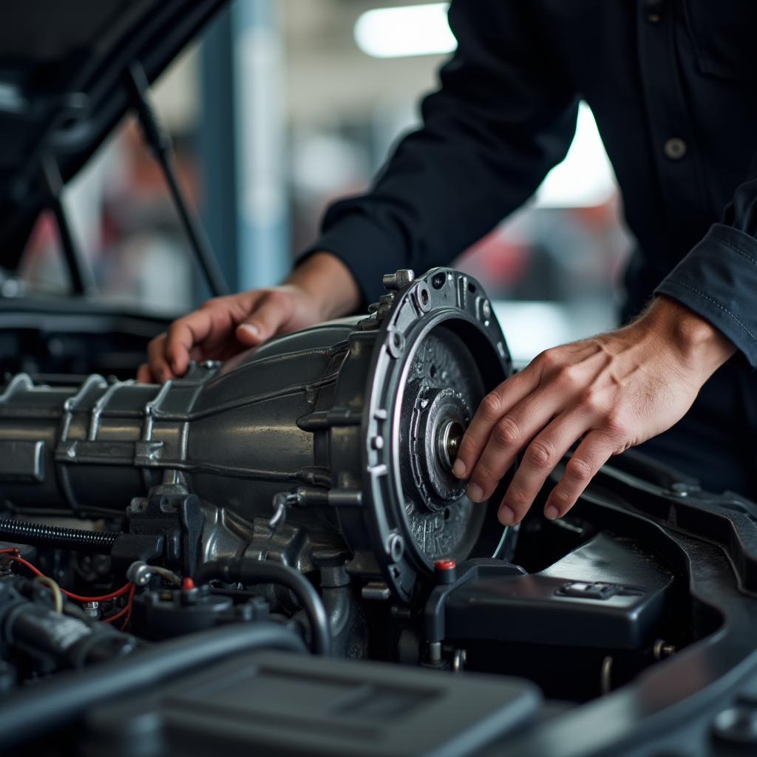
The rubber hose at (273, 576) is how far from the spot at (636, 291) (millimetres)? 780 millimetres
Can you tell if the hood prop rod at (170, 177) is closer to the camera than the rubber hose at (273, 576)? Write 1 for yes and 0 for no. 0
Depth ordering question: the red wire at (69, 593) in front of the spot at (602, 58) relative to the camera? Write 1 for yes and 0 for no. 1
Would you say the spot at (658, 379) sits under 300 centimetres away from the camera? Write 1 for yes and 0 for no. 1
